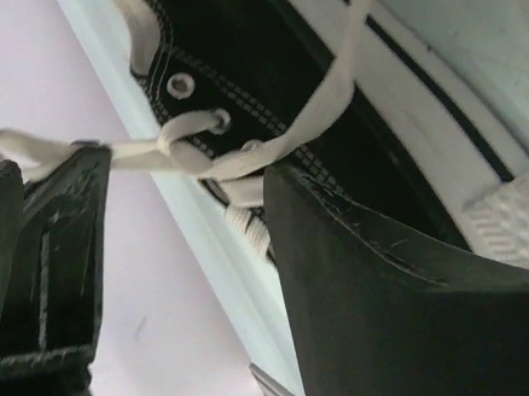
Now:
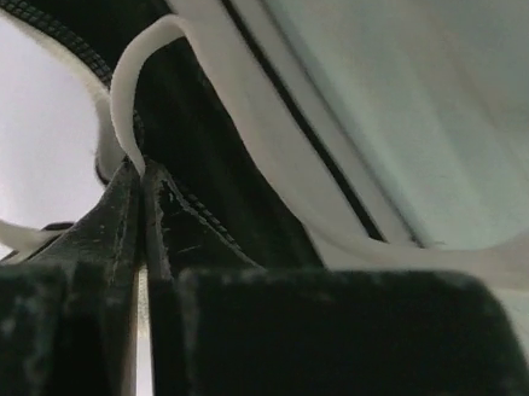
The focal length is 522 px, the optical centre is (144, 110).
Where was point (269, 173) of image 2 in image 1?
[296, 7]
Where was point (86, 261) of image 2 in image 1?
on the gripper
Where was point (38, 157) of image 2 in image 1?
hidden
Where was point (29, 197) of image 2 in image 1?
hidden
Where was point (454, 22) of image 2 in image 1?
out of view
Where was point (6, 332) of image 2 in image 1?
on the gripper
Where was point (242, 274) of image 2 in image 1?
on the gripper
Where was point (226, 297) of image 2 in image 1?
on the gripper
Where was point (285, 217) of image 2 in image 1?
[315, 49]
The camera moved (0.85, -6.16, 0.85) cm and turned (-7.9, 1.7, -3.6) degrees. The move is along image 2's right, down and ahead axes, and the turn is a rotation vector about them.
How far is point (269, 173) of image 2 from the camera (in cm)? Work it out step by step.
Match in image 1: (296, 7)
Lens distortion: small
Corrected for the turn = (296, 7) rotated by (7.9, -1.7, 3.6) degrees = (293, -59)
Shift in y = -59 - 173 = -232 px
Pixels from centre = -59 - 110 = -169 px
Depth = (focal length * move down - pixels from centre * move ahead) / shift = (522 * (-6.16) - (-169) * 0.85) / (-232) = (-3215.52 - (-143.65)) / (-232) = -3071.87 / (-232) = 13.2 cm
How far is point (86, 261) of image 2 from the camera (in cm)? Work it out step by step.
Match in image 1: it moves with the camera, so can't triangulate
Estimated depth ~ 7.9 cm
